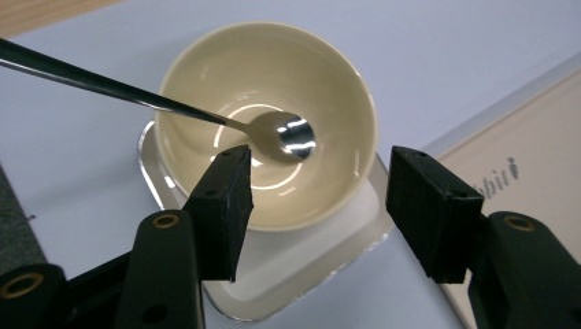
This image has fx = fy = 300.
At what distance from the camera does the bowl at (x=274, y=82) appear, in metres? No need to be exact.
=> 0.21 m, roughly.
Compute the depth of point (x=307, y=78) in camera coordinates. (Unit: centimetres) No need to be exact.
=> That's 20 cm.
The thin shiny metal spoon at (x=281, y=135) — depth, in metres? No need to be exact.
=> Approximately 0.21 m.
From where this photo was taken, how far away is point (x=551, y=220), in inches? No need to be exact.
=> Depth: 10 in.
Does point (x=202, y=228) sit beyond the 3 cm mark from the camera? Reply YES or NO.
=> YES
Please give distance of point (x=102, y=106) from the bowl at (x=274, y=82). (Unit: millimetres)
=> Somewhere around 125 mm.
